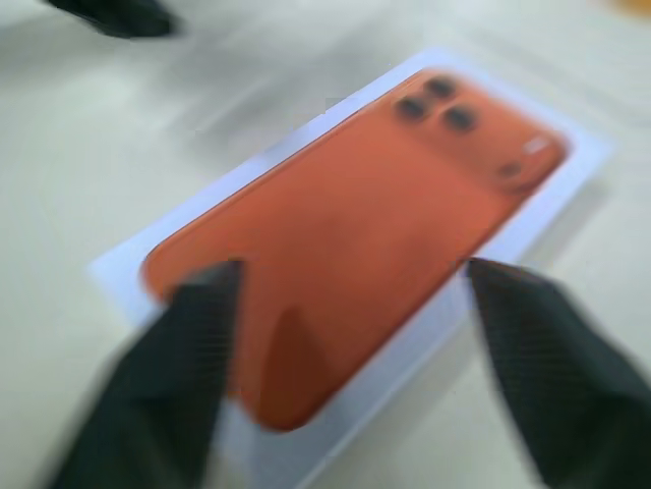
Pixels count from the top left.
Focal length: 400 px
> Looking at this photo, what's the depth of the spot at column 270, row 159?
Around 0.166 meters.
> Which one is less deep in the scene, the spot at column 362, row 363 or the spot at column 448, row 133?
Closer: the spot at column 362, row 363
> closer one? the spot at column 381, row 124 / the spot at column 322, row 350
The spot at column 322, row 350.
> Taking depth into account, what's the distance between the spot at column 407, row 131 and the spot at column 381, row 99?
Roughly 0.024 meters in a straight line.
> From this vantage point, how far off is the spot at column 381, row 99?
The camera is 0.183 meters from the spot at column 381, row 99.
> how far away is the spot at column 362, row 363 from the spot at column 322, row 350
Around 0.012 meters, point to point.
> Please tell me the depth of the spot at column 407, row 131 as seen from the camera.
I'd estimate 0.170 meters.
